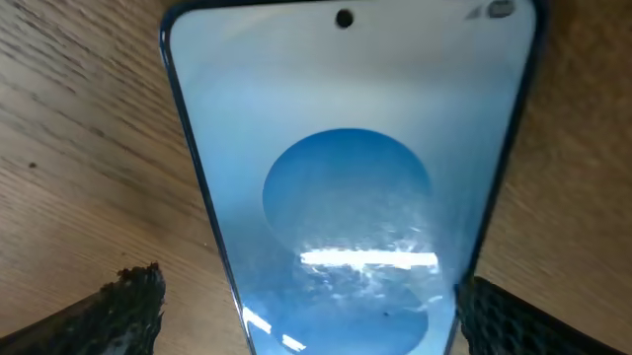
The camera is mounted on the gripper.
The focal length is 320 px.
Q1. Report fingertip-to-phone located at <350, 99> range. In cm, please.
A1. 5.7

